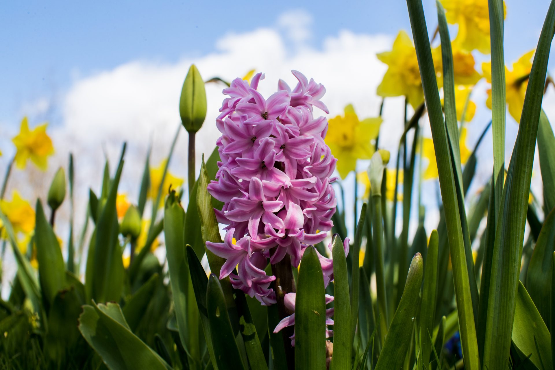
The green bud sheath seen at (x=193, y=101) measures 0.020m across.
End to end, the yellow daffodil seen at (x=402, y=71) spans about 0.071m.
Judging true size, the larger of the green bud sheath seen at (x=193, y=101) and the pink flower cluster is the pink flower cluster.
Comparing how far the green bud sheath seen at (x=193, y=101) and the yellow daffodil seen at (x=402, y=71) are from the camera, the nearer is the green bud sheath.
